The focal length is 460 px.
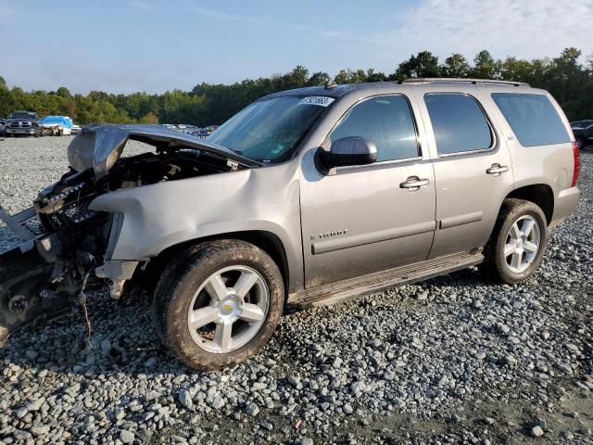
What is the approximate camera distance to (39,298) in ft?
9.66

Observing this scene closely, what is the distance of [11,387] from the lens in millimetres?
2811

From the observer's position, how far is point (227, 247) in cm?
292

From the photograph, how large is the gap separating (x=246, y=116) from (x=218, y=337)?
2080 mm

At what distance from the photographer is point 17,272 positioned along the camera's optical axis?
2994mm

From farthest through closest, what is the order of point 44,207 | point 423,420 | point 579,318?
1. point 579,318
2. point 44,207
3. point 423,420

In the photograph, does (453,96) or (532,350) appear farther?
(453,96)

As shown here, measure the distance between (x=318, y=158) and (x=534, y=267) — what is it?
277 centimetres

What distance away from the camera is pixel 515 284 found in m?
4.51

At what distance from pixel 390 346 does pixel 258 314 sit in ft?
3.28

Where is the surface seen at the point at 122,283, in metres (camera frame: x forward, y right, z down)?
(2.79, -1.05, 0.37)

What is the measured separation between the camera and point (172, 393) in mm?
2770

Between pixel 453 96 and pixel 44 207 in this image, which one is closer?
pixel 44 207

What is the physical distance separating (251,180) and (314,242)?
626 millimetres

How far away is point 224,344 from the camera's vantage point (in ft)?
9.92

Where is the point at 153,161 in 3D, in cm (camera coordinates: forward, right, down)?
(365, -113, -48)

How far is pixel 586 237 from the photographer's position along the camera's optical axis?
614 centimetres

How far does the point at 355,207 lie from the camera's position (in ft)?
10.9

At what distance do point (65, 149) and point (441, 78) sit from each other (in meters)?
21.1

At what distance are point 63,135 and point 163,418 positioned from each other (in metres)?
41.0

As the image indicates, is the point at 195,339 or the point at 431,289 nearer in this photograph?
the point at 195,339

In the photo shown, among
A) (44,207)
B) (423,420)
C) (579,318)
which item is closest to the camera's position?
(423,420)

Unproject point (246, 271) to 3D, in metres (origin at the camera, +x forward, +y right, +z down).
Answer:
(3.04, -0.33, 0.32)
